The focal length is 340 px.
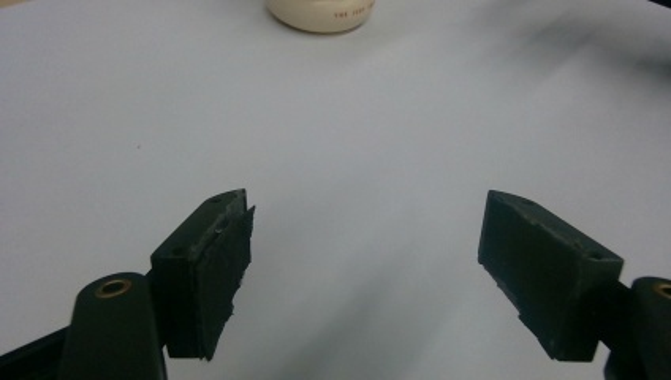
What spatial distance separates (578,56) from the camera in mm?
329

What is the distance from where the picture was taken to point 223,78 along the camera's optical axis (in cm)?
25.9

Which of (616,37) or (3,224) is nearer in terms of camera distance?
(3,224)

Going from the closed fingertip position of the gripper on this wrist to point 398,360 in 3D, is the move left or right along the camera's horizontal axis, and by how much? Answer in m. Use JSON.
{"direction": "right", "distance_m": 0.019}

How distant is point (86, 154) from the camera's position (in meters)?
0.20

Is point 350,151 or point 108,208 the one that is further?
point 350,151

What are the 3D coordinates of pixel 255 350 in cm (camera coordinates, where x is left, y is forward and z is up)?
(3.5, 15.1, -7.1)

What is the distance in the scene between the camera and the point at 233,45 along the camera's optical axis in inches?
11.25

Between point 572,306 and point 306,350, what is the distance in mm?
115

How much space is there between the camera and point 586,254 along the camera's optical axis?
6.8 cm

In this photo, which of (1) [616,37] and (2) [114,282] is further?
(1) [616,37]

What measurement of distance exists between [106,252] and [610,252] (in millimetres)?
199

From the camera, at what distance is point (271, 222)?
0.625 feet

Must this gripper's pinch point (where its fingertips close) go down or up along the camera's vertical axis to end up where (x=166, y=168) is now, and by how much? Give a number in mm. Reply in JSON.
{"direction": "up", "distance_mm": 20}

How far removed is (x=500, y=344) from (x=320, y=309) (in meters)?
0.09

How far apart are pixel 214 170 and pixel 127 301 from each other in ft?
0.51

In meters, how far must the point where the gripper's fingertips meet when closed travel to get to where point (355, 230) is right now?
0.08

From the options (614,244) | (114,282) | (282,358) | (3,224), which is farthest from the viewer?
(614,244)

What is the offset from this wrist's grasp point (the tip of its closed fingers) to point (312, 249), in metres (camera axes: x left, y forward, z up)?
(0.022, 0.070, -0.024)

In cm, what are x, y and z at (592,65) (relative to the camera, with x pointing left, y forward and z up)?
(-24.3, 32.2, 11.8)

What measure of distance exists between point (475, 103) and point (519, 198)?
0.20 m

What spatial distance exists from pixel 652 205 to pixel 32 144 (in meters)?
0.40

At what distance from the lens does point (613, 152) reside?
9.96 inches

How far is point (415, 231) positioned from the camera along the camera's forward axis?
0.20 metres

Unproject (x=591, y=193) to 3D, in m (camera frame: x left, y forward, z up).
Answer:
(-0.170, 0.227, -0.002)

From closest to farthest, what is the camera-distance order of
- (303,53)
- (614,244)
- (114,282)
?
1. (114,282)
2. (614,244)
3. (303,53)

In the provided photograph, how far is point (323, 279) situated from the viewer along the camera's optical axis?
0.572 ft
